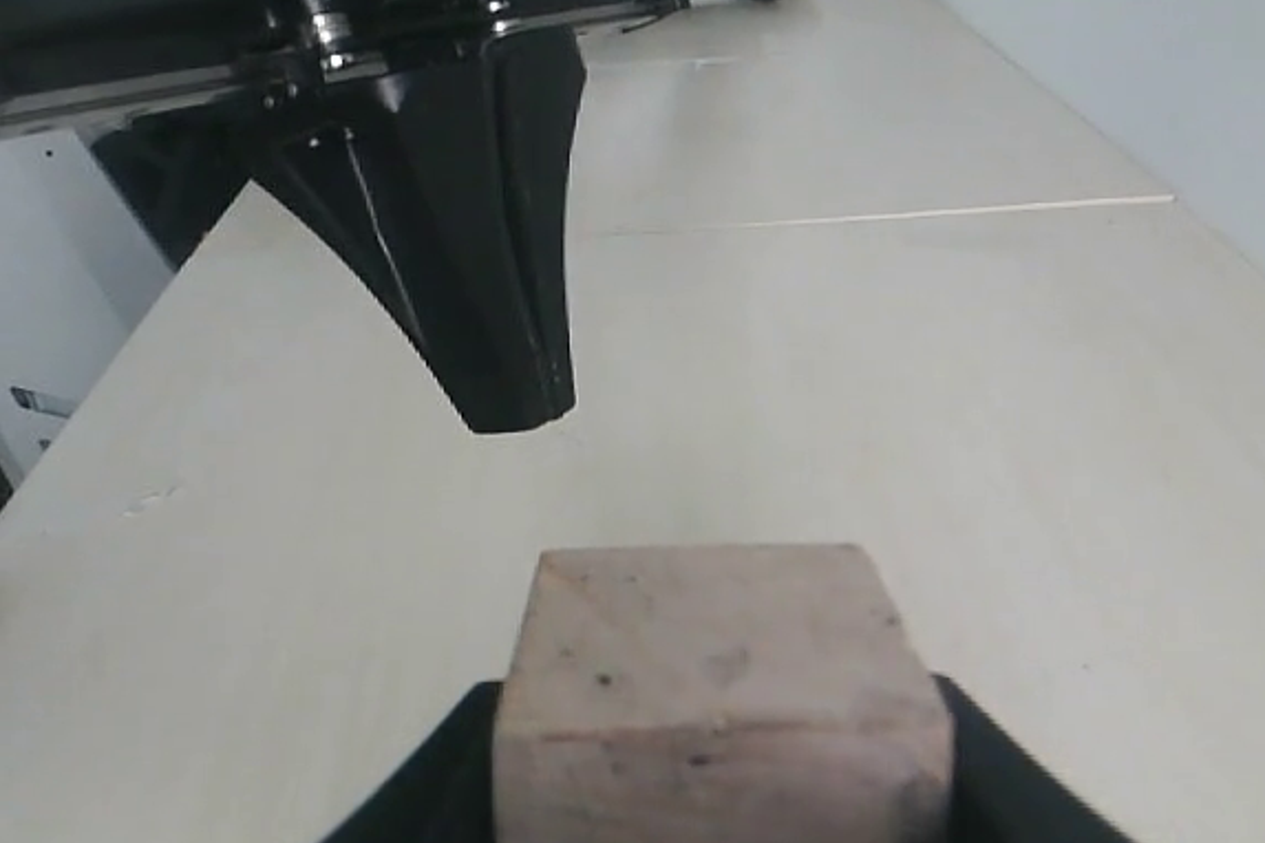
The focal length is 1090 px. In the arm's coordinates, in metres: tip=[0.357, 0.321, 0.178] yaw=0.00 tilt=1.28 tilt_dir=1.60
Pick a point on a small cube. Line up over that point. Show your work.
Small cube: pixel (723, 799)
Spot straight below the gripper: (712, 763)
Gap right in the picture ≈ 0.001 m
Gap up in the picture ≈ -0.022 m
Picture right, in the arm's axes = (cos(yaw), sin(yaw)) = (cos(0.00), sin(0.00)) = (1.000, 0.000)
Picture up, in the arm's axes = (-sin(yaw), cos(yaw)) = (0.000, 1.000)
Move = gap right × picture right + gap up × picture up = 0.001 × (1.000, 0.000) + (-0.022) × (0.000, 1.000) = (0.001, -0.022) m
Target = tip + move = (0.357, 0.321) + (0.001, -0.022) = (0.358, 0.299) m
Length of the move = √(0.001² + (-0.022)²) = 0.022 m
Lined up already (within 0.02 m)? 0.022 ≥ 0.02, so no
